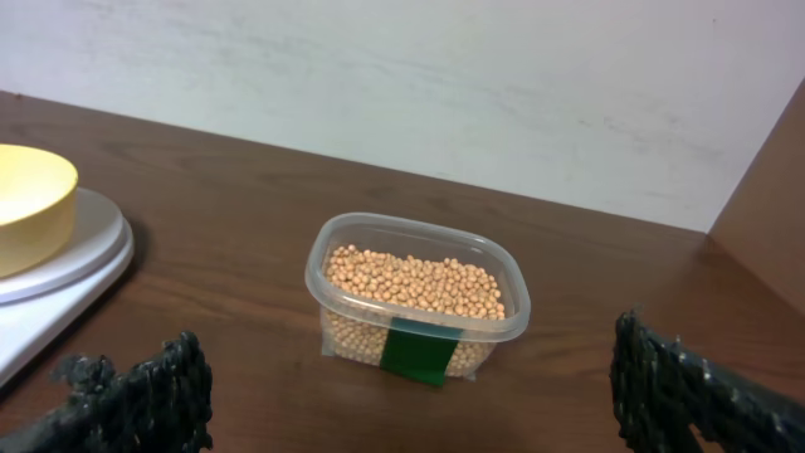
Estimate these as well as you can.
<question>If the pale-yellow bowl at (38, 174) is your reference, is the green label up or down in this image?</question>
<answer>down</answer>
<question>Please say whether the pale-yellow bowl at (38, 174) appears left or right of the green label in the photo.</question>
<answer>left</answer>
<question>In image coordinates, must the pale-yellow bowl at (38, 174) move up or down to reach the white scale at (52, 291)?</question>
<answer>down</answer>
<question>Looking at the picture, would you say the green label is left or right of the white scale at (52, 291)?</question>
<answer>right</answer>
